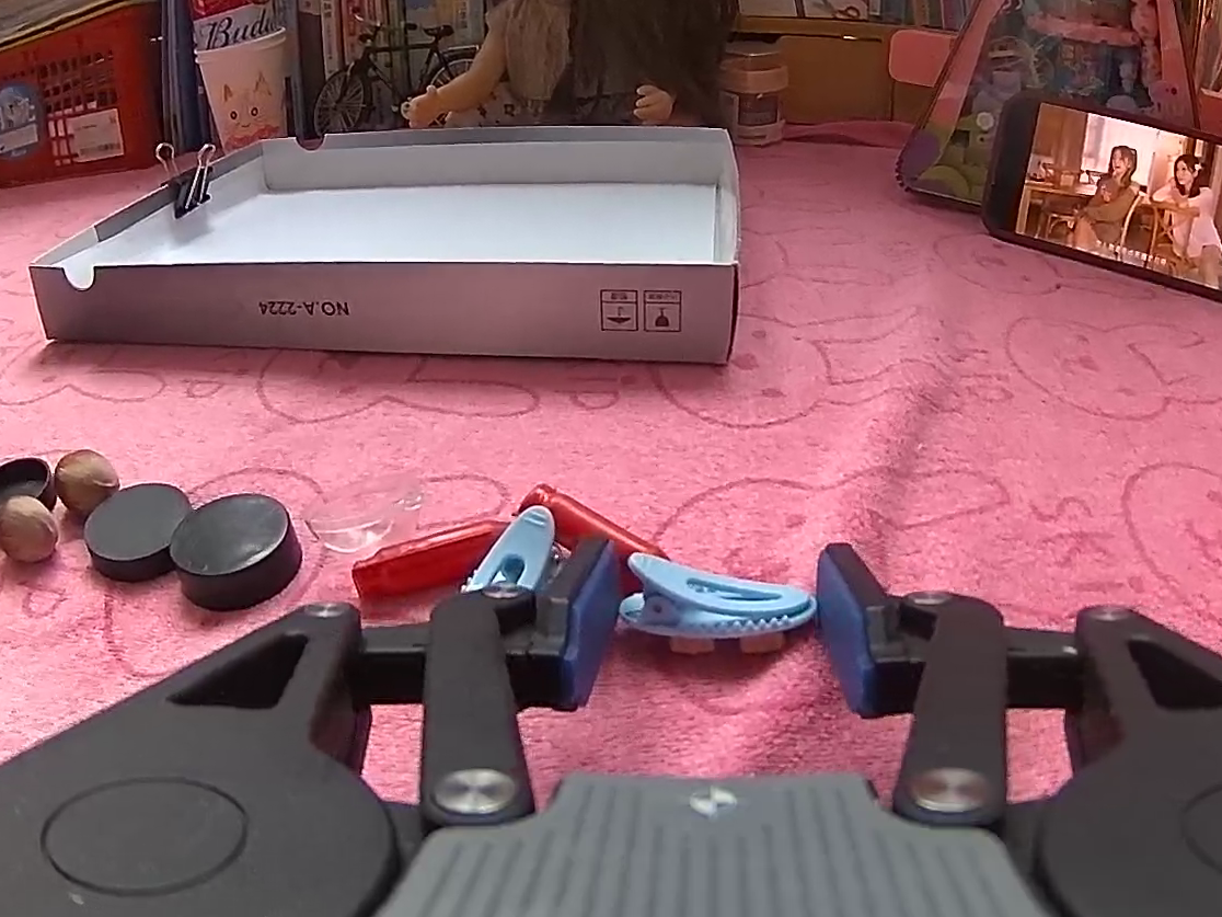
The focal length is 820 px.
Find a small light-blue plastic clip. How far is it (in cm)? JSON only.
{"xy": [680, 599], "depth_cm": 15.6}
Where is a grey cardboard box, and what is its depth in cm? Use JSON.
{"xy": [370, 277], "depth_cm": 26.1}
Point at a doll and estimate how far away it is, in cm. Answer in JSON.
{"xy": [613, 21], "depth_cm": 48.7}
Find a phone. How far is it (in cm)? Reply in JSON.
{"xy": [1149, 198], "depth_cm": 36.9}
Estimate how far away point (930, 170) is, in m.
0.454
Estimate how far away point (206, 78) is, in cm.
52.5
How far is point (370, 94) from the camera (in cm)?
60.6
